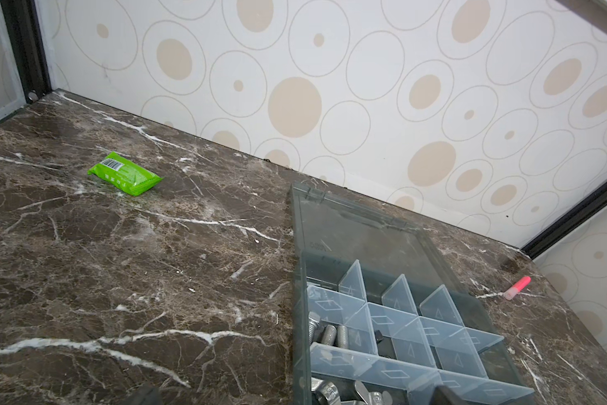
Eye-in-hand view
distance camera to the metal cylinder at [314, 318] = 32.3 centimeters
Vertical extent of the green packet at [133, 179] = 2.5 centimeters
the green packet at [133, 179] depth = 36.7 centimeters
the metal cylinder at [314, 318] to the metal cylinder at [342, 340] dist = 4.3 centimeters
